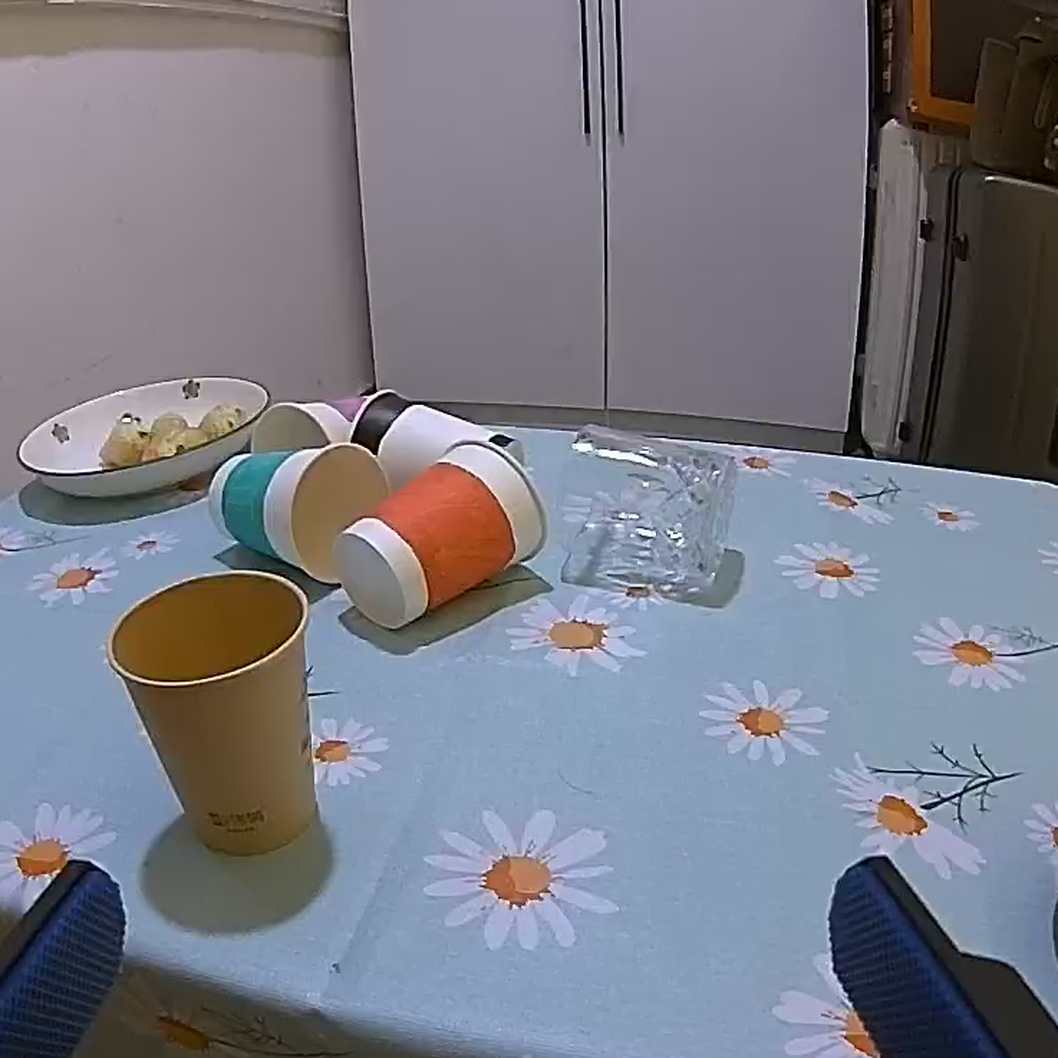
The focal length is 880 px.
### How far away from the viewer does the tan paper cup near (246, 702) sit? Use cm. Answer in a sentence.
It's 27.5cm away.

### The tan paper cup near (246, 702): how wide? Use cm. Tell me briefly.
5.7cm wide.

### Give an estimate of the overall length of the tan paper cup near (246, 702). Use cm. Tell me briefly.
Looks like 10.2cm.

